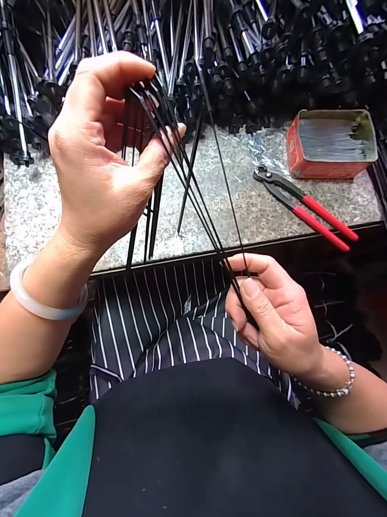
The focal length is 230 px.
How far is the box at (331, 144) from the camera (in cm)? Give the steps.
Edge pixels: (286, 144), (377, 144)
Actual size parallel to the image plane ≈ 15.2 cm
Apparent size = 377 − 286 = 91 px
Depth = focal length × actual size / apparent size = 230 × 15.2 / 91 = 38.4 cm
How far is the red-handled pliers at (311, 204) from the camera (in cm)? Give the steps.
Edge pixels: (254, 170), (349, 247)
Actual size parallel to the image plane ≈ 20.3 cm
Apparent size = √((349 − 254)² + (247 − 170)²) = 122 px
Depth = focal length × actual size / apparent size = 230 × 20.3 / 122 = 38.3 cm
